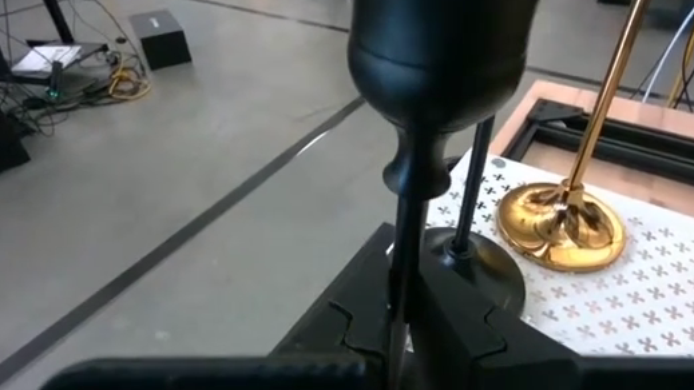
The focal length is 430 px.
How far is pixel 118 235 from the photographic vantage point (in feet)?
5.444

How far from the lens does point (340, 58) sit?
279.2 cm

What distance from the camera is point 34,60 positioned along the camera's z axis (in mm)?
2557

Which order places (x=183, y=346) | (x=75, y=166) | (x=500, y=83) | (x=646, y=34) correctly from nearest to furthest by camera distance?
(x=500, y=83) → (x=183, y=346) → (x=75, y=166) → (x=646, y=34)

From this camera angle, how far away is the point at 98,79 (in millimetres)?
2594

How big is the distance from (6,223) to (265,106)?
125.2cm

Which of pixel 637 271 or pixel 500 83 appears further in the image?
pixel 637 271

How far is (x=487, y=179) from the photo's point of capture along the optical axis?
0.884ft

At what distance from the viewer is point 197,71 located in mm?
2722

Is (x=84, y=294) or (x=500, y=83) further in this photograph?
(x=84, y=294)

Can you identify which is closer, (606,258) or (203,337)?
(606,258)

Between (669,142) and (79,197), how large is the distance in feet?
6.651

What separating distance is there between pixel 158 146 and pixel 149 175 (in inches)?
9.13

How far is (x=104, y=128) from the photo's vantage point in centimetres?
225.2

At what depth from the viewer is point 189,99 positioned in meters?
2.450

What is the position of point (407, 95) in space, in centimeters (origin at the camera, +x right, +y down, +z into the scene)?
(1.0, -1.7, 7.2)

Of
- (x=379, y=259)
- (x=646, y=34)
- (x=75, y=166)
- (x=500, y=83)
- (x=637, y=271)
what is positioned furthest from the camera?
(x=646, y=34)

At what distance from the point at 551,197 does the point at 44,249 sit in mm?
1871

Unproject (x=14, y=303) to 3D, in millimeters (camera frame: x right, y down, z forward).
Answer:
(-1093, 358, 1441)

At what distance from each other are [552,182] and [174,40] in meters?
2.920

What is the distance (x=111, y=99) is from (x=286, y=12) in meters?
1.531

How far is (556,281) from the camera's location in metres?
0.209

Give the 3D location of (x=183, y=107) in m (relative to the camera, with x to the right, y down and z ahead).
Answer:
(-0.892, -0.480, 2.386)
